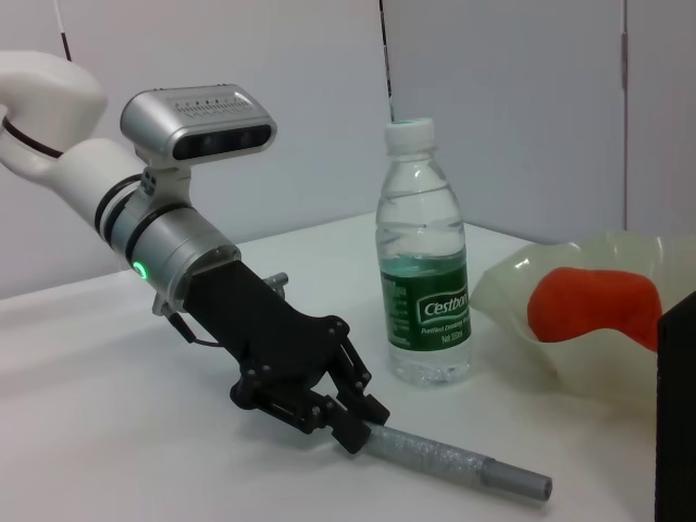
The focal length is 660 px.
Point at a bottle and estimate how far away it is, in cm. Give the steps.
Pixel: (421, 250)
Edges: (407, 120), (436, 383)
Size in the image = √((436 - 407)² + (383 - 120)²) = 265 px
Physical size ≈ 17.5 cm
Distance from the camera = focal length · physical size / size in the image = 660 · 17.5 / 265 = 43.6 cm
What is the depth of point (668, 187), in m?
0.57
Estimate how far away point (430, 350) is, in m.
0.44
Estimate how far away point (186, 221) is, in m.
0.41
